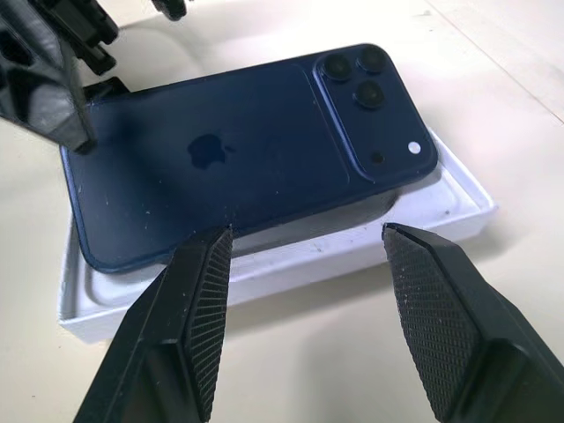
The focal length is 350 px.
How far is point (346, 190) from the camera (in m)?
0.148
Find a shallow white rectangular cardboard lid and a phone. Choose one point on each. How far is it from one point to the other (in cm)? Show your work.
Shallow white rectangular cardboard lid: pixel (449, 204), depth ~ 16.4 cm
Phone: pixel (235, 131), depth ~ 15.0 cm
Gap in the image plane ~ 10.5 cm
Depth gap = 16.4 - 15.0 = 1.4 cm
Total distance = sqrt(gap in the image plane**2 + depth gap**2) = sqrt(10.5**2 + 1.4**2) = 10.6 cm
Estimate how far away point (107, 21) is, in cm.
15.0
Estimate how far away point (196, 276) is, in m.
0.069
